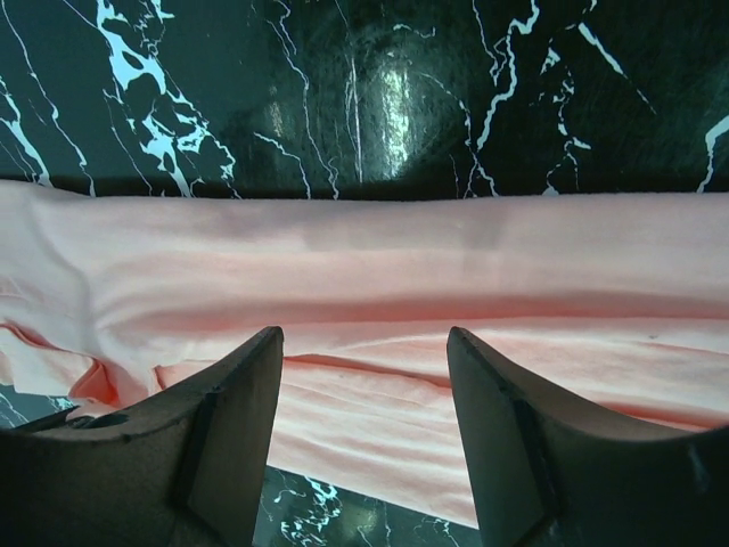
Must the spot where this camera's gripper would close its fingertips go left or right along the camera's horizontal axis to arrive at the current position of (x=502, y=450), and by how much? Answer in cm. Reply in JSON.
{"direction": "right", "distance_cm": 2.9}

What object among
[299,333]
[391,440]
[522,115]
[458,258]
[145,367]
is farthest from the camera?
[145,367]

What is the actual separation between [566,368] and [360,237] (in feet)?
0.31

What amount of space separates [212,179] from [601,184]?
0.509ft

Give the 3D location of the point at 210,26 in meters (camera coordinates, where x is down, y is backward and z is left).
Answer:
(-0.090, -0.158, 0.057)

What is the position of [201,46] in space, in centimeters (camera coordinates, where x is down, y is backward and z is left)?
(-8.6, -16.3, 6.2)

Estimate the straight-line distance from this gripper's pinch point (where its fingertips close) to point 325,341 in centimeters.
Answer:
6.7

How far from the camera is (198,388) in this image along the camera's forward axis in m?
0.09

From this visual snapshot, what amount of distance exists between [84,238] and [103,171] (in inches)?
1.72

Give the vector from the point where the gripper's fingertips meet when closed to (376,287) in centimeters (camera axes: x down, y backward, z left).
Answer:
(-1.5, -3.6, -0.5)

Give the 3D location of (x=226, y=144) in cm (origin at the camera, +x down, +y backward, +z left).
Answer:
(-5.6, -18.4, 5.9)

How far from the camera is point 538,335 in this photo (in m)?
0.17

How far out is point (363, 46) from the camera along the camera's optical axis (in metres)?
0.14

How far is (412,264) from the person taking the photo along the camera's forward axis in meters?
0.17

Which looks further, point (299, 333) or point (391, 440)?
point (391, 440)

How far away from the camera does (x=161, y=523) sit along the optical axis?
66mm

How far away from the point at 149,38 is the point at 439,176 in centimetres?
12.3

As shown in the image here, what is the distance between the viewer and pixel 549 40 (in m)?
0.12

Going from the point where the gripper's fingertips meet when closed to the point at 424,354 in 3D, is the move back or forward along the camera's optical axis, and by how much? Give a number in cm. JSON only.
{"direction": "forward", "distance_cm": 4.8}

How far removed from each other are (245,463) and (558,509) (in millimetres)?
70

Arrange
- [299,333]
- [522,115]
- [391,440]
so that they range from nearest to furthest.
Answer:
[522,115] < [299,333] < [391,440]

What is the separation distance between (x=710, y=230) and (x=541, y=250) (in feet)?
0.15

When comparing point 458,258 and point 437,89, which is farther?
point 458,258

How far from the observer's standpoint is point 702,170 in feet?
0.41

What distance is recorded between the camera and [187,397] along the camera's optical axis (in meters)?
0.09

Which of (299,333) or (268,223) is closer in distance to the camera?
(268,223)

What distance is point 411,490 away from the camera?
0.26 metres
